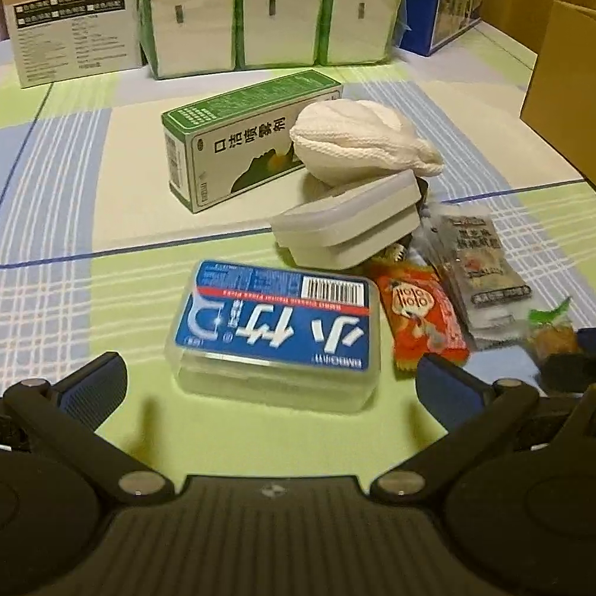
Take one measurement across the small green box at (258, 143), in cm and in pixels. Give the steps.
Real size ≈ 6.0 cm
Opposite edges: (241, 88), (270, 179)
Size in pixels = sqrt((270 - 241)^2 + (179 - 88)^2) = 96 px
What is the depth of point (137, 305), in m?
0.215
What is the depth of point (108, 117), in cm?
33.7
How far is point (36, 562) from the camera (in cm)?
4.0
